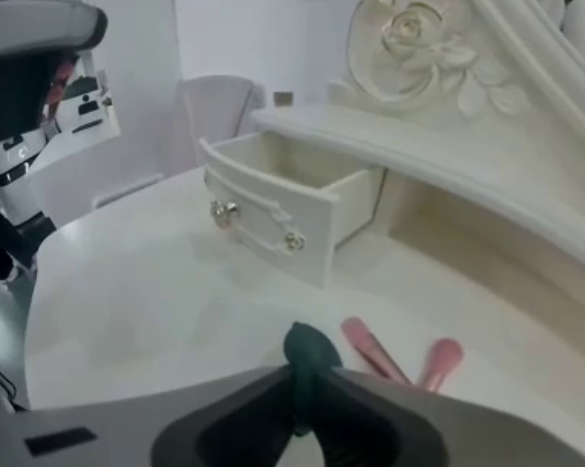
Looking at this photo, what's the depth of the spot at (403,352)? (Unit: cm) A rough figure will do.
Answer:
That's 13 cm.
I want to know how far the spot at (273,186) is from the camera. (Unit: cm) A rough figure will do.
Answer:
I'd say 14 cm.
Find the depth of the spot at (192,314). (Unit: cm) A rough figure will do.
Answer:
It's roughly 16 cm from the lens.
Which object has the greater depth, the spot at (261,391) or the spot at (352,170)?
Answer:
The farther one is the spot at (352,170).
